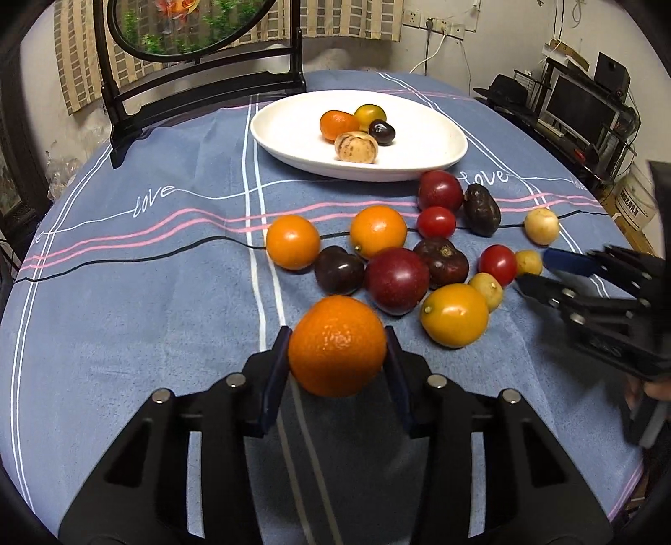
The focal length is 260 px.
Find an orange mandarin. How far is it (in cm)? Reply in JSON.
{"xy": [336, 346], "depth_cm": 9.3}
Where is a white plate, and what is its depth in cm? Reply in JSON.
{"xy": [435, 146], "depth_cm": 27.8}
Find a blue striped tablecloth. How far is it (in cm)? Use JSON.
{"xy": [126, 294], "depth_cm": 15.2}
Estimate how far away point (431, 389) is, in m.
0.07
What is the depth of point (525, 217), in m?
0.22
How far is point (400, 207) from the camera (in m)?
0.21
